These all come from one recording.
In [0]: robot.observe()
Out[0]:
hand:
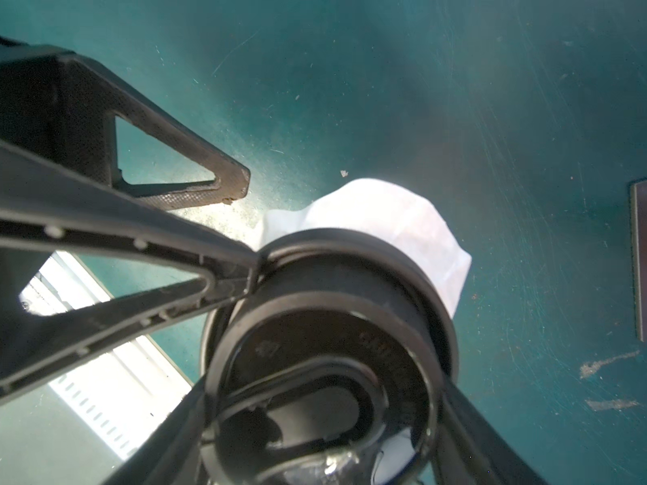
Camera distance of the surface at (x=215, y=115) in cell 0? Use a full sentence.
The range from the camera to the surface at (x=215, y=115) in cell 0 is 23.8 cm.
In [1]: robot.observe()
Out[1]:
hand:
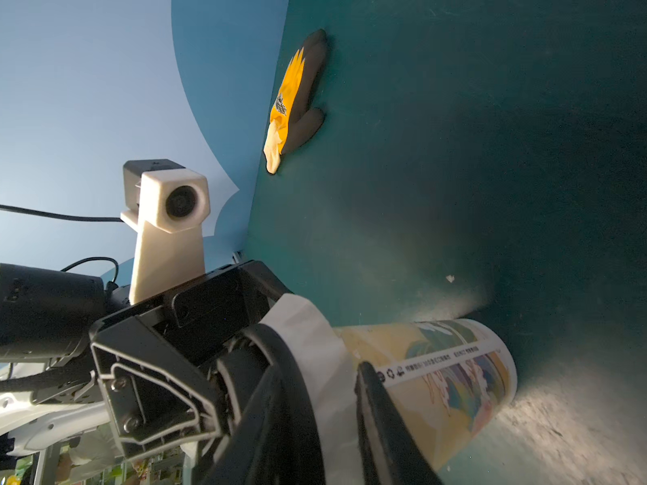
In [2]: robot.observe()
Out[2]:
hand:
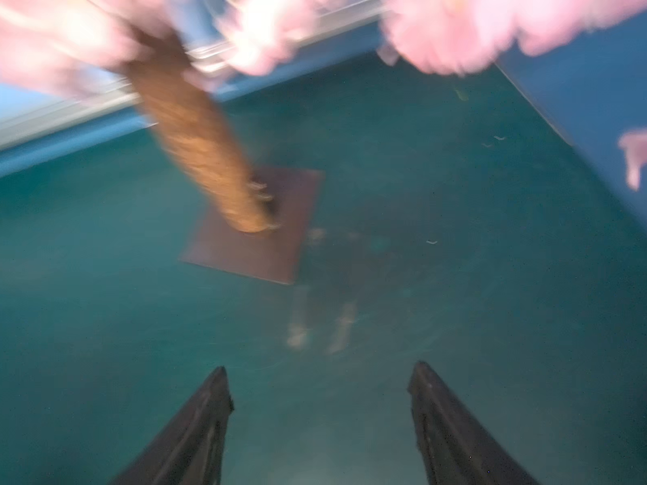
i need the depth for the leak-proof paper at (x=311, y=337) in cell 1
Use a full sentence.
The leak-proof paper at (x=311, y=337) in cell 1 has a depth from the camera of 10.4 cm.
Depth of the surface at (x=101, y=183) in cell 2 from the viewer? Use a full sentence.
Along the camera's viewing axis, the surface at (x=101, y=183) in cell 2 is 45.8 cm out.
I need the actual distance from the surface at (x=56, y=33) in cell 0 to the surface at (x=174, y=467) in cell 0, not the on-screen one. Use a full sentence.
The surface at (x=56, y=33) in cell 0 and the surface at (x=174, y=467) in cell 0 sit about 34.0 cm from each other.
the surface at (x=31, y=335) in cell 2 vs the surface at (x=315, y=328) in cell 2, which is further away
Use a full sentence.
Of the surface at (x=31, y=335) in cell 2 and the surface at (x=315, y=328) in cell 2, the more remote from the camera is the surface at (x=31, y=335) in cell 2.
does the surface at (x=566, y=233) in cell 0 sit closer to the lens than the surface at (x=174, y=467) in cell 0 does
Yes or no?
no
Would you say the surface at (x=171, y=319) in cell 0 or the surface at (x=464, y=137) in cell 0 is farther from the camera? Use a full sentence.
Ranking the surface at (x=171, y=319) in cell 0 and the surface at (x=464, y=137) in cell 0 by depth, the farther comes out as the surface at (x=464, y=137) in cell 0.
